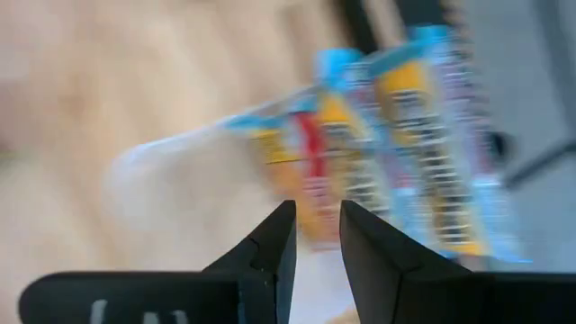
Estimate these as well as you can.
Prompt: Of the spot at pixel (x=141, y=154) and the spot at pixel (x=477, y=186), which has the smaller depth?
Response: the spot at pixel (x=477, y=186)

Prompt: Does the camera see the spot at pixel (x=423, y=106) from a shorter distance than the spot at pixel (x=128, y=260)? (yes/no)
Response: yes

Prompt: Is the spot at pixel (x=87, y=156) nearer than 9.8 cm to the camera or not? (yes/no)
Response: no

